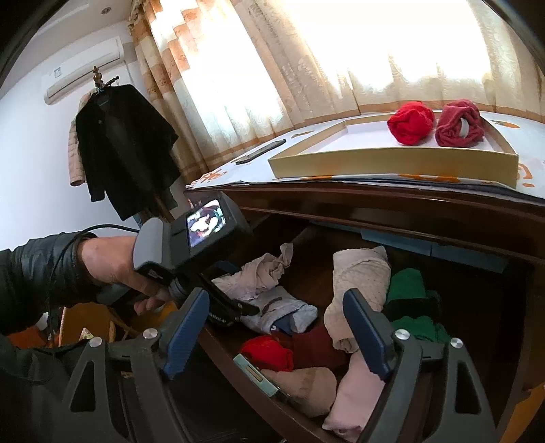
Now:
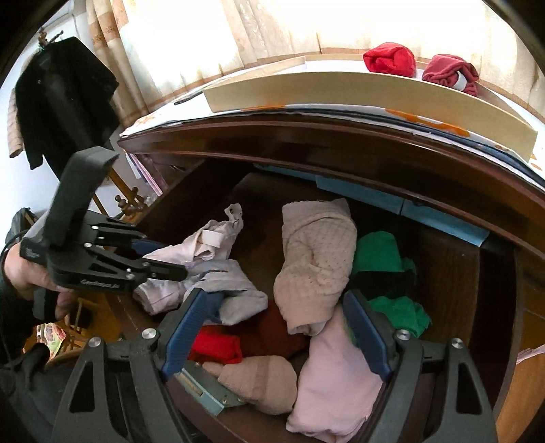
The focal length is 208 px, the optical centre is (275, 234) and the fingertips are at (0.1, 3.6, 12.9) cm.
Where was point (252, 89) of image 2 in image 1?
[307, 161]
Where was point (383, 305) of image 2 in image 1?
[405, 322]
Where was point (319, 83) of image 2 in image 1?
[353, 158]
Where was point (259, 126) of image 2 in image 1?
[314, 192]
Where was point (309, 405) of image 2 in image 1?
[344, 406]
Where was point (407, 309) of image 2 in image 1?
[426, 325]
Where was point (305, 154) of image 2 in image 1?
[348, 212]
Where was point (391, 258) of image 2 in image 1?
[417, 288]
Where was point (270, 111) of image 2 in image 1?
[322, 180]
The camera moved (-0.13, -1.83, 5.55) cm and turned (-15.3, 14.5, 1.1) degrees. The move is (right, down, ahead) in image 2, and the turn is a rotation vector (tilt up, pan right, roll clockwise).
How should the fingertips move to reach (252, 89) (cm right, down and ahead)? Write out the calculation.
In image 1: (307, 161)
Lens distortion: too large to triangulate
Depth by eye ≈ 14.1 cm
Right of the camera ≈ -1.9 cm
Down from the camera ≈ -12.0 cm
From the fingertips = (right, down, depth) - fingertips = (-1.9, -12.0, 14.1) - (0.1, 3.6, 12.9) = (-2.0, -15.6, 1.2) cm
Between the fingers? no
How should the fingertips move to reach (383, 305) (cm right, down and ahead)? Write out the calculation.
In image 1: (405, 322)
Lens distortion: too large to triangulate
Depth by eye ≈ 12.5 cm
Right of the camera ≈ 7.5 cm
Down from the camera ≈ 5.0 cm
From the fingertips = (right, down, depth) - fingertips = (7.5, 5.0, 12.5) - (0.1, 3.6, 12.9) = (7.4, 1.4, -0.4) cm
Between the fingers? no
